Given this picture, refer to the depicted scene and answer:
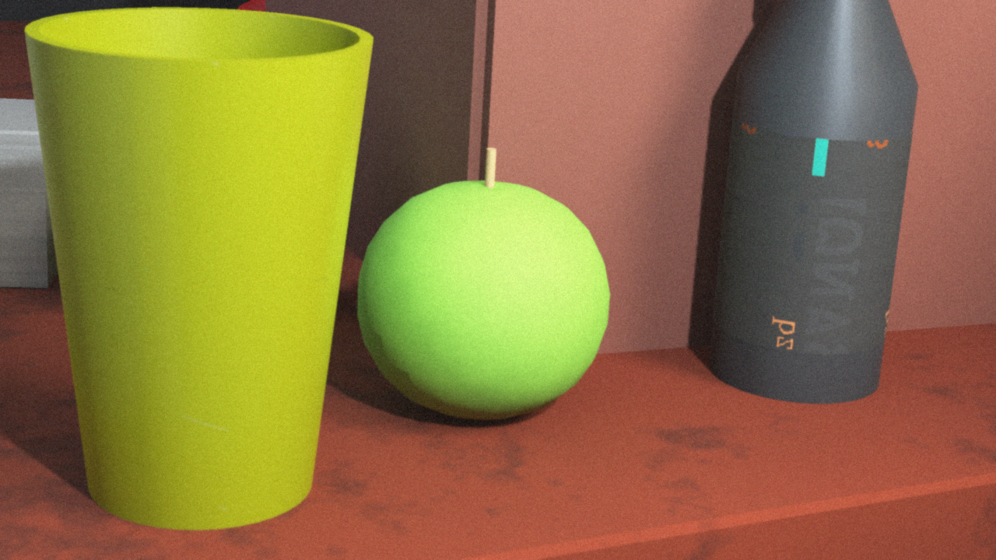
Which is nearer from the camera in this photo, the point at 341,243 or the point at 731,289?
the point at 341,243

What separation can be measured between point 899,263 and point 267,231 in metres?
0.254

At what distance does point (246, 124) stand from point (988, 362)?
0.902ft

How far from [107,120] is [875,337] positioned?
23.6 cm

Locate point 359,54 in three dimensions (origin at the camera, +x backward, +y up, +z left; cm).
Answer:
(-34.6, 4.8, 3.0)

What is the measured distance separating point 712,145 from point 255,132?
19.2 centimetres

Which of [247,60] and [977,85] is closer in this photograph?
[247,60]

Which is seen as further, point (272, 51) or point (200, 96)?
point (272, 51)

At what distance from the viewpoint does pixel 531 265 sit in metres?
0.405

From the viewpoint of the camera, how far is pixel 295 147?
33.7 centimetres

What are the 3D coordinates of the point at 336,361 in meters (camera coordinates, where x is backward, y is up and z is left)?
(-0.473, -0.024, 0.047)

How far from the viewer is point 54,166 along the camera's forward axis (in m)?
0.343

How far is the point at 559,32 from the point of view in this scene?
0.456 metres

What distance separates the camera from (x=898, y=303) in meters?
0.526

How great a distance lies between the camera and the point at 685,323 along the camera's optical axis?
1.638ft

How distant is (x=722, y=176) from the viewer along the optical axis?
1.603 feet

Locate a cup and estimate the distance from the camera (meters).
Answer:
(198, 246), 0.336 meters

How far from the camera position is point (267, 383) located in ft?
1.166
